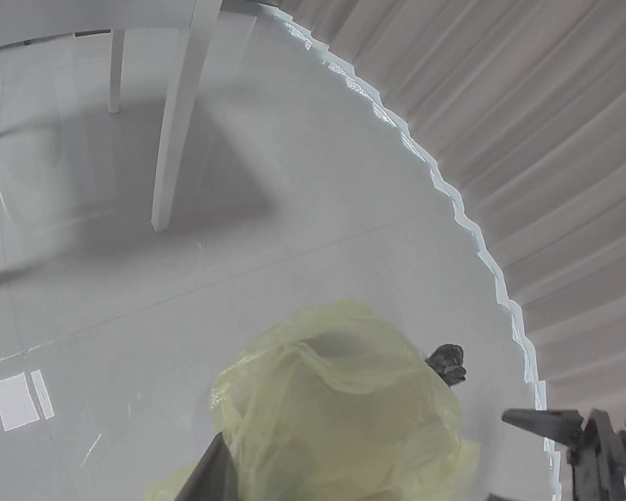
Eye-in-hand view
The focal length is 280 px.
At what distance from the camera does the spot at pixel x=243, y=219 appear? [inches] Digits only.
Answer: 22.6
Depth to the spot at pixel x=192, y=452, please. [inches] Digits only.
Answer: 12.4
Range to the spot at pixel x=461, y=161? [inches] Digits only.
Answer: 46.5
